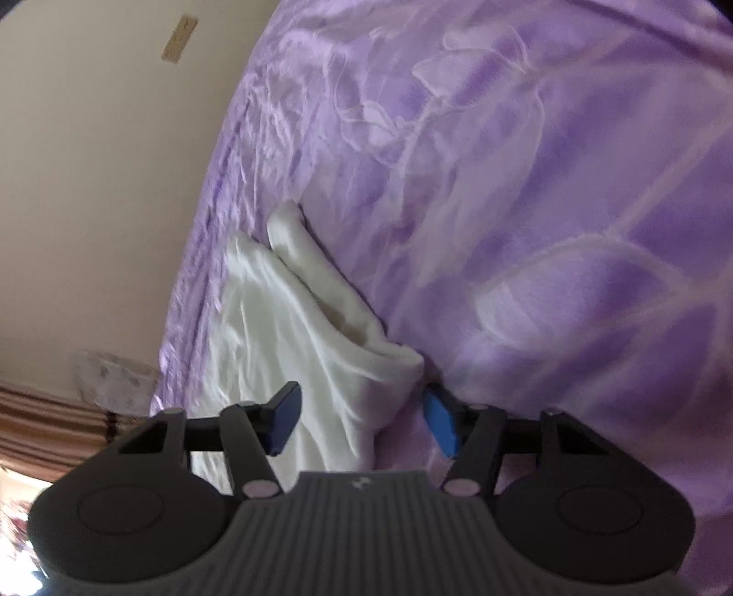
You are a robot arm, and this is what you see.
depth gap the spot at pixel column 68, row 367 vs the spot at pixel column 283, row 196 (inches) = 49
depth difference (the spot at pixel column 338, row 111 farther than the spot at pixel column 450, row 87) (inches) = 4
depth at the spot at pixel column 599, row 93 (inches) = 3
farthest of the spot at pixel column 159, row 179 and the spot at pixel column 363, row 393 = spot at pixel column 159, row 179
